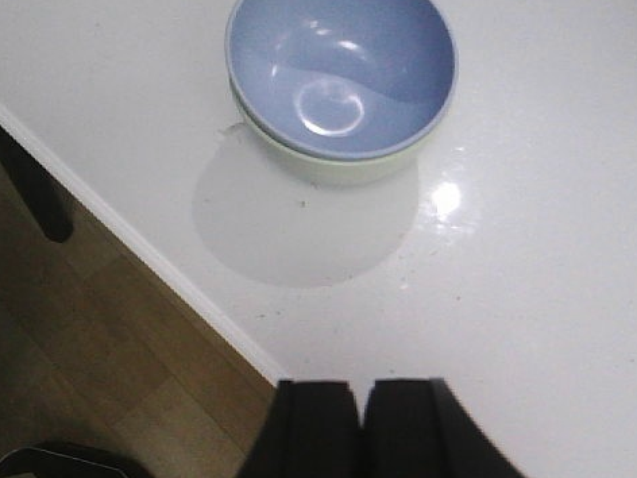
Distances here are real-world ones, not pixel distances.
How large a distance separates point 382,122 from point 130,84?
0.175m

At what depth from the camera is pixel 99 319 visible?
3.896 feet

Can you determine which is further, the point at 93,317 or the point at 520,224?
the point at 93,317

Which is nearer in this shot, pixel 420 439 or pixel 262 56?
pixel 420 439

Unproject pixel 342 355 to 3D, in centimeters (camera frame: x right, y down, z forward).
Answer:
(1.3, 6.6, 37.5)

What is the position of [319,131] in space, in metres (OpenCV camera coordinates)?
(0.001, -0.070, 0.434)

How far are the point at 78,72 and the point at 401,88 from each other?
220 mm

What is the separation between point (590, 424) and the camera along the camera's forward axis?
0.359 m

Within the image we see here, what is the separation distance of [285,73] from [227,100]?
50 mm

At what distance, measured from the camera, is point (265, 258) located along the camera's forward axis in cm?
40.2

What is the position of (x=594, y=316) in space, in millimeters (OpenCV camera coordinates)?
(164, 46, 389)

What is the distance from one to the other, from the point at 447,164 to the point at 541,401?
0.534ft

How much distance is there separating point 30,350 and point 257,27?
93.6cm

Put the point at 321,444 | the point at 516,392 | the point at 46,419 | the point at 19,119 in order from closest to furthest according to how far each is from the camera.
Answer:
the point at 321,444
the point at 516,392
the point at 19,119
the point at 46,419

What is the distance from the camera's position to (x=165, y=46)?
480 millimetres

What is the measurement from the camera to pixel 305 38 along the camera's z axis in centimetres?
43.1

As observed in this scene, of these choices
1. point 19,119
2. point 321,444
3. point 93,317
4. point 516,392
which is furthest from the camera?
point 93,317

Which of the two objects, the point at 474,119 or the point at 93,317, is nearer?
the point at 474,119

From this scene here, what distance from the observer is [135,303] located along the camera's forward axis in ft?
3.943

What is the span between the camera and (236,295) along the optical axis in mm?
391

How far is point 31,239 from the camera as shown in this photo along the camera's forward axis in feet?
4.127

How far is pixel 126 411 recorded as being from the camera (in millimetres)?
1114

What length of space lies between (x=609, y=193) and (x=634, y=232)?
0.102ft
